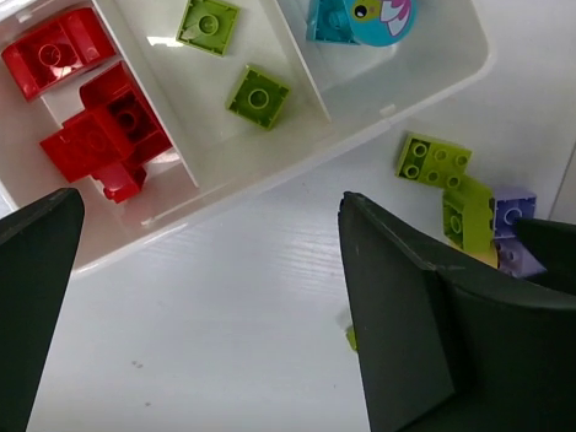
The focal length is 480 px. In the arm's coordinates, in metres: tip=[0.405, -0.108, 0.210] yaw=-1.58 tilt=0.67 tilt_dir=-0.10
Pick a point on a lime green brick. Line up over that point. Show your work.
Lime green brick: at (436, 162)
Going straight down, the gripper lands at: (194, 112)
Offset right in the image ≈ 0.169 m
Offset up in the image ≈ -0.033 m
Image right, in the arm's axes = (cos(yaw), sin(yaw)) = (cos(-1.58), sin(-1.58)) = (-0.009, -1.000)
Image up, in the arm's axes = (-sin(yaw), cos(yaw)) = (1.000, -0.009)
Move = offset right × image right + offset up × image up = 0.169 × (-0.009, -1.000) + (-0.033) × (1.000, -0.009) = (-0.035, -0.169) m
Goal = tip + move = (0.405, -0.108) + (-0.035, -0.169) = (0.370, -0.277) m
Distance to move = √((-0.035)² + (-0.169)²) = 0.173 m
Lined up to begin with (within 0.02 m)? 0.173 ≥ 0.02, so no
